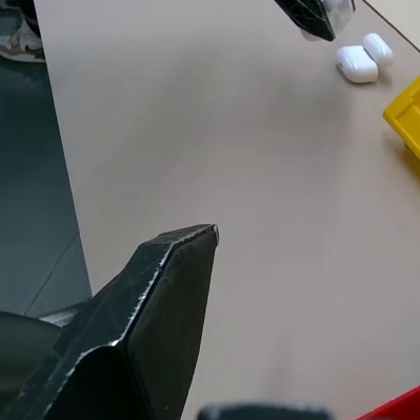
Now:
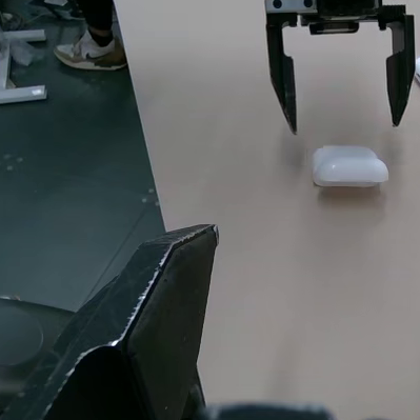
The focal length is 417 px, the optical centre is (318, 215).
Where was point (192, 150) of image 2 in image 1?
[111, 142]
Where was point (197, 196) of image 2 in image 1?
[114, 188]
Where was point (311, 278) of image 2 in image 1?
[223, 262]
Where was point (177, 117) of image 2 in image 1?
[98, 110]
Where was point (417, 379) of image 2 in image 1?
[319, 350]
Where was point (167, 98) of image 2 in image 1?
[89, 92]
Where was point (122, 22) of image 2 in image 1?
[43, 14]
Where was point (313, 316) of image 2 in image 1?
[223, 297]
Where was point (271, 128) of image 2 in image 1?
[192, 120]
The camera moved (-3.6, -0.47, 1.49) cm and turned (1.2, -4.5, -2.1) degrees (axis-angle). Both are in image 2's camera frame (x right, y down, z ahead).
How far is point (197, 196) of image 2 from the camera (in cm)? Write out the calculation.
In image 1: (114, 188)
Lens distortion: small
With the camera's turn undone = (114, 188) rotated by (-1.2, 4.5, 2.1) degrees = (154, 191)
Disparity in x = 154 - 197 = -43 px
Pixels from centre = 154 - 318 = -164 px
Depth = (focal length · move right - pixels from centre · move ahead) / disparity = (417 · (-3.6) - (-164) · 1.49) / (-43) = (-1501.2 - (-244.36)) / (-43) = -1256.84 / (-43) = 29.2 cm
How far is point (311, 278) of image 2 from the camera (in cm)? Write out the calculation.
In image 1: (223, 262)
Lens distortion: small
With the camera's turn undone = (223, 262) rotated by (-1.2, 4.5, 2.1) degrees = (255, 267)
Disparity in x = 255 - 311 = -56 px
Pixels from centre = 255 - 318 = -63 px
Depth = (focal length · move right - pixels from centre · move ahead) / disparity = (417 · (-3.6) - (-63) · 1.49) / (-56) = (-1501.2 - (-93.87)) / (-56) = -1407.33 / (-56) = 25.1 cm
